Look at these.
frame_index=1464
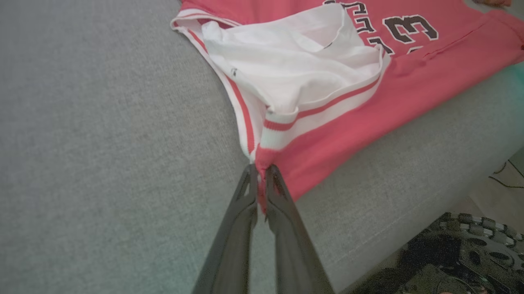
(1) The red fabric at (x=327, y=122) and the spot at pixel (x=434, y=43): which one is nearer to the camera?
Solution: The red fabric at (x=327, y=122)
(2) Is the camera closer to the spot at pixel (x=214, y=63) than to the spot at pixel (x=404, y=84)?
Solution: Yes
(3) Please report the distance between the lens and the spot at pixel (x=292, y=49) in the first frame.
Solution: 14.2 cm
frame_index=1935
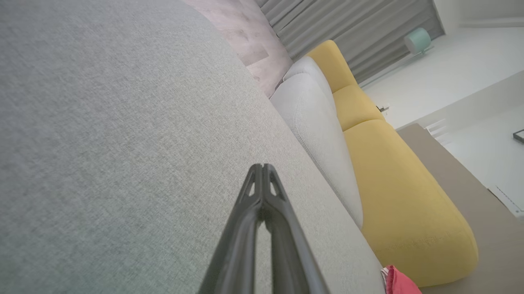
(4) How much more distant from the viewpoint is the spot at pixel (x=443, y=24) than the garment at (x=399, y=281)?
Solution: 226.1 cm
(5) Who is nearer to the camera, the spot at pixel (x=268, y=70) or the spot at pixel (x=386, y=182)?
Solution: The spot at pixel (x=386, y=182)
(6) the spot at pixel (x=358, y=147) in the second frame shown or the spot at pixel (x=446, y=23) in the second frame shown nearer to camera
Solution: The spot at pixel (x=358, y=147) in the second frame shown
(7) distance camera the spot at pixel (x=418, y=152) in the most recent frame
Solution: 139.0 cm
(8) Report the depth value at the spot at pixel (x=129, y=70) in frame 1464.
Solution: 15.3 cm
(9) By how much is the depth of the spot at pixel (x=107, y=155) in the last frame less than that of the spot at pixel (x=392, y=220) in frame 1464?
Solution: 2.3 cm
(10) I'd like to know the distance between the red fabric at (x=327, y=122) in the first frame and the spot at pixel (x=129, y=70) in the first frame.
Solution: 15.7 cm
